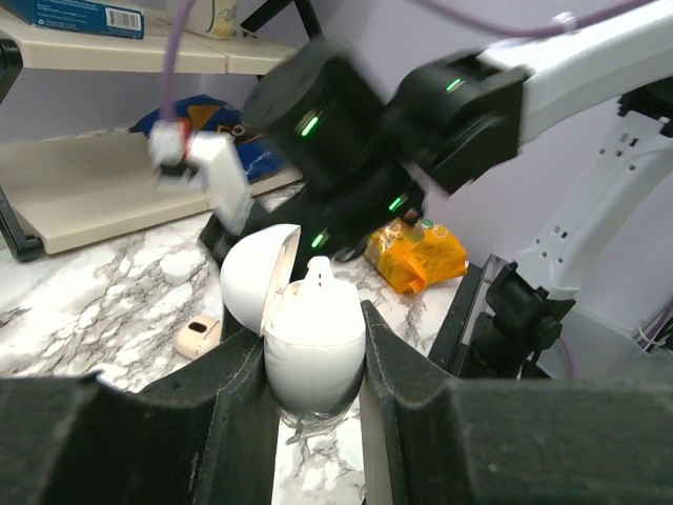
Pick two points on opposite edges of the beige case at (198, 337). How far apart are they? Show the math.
Real span ≈ 4.9 cm
Edges: (182, 354), (216, 320)
Span in the image = √((216 − 182)² + (354 − 320)²) = 48 px
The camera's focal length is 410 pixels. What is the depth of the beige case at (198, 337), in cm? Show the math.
Distance = focal length × real span / span in the image = 410 × 4.9 / 48 = 41.9 cm
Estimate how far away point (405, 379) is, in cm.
7.8
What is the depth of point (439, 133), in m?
0.240
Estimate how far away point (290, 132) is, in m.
0.220
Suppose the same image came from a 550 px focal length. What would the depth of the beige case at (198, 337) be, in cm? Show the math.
Distance = focal length × real span / span in the image = 550 × 4.9 / 48 = 56.1 cm
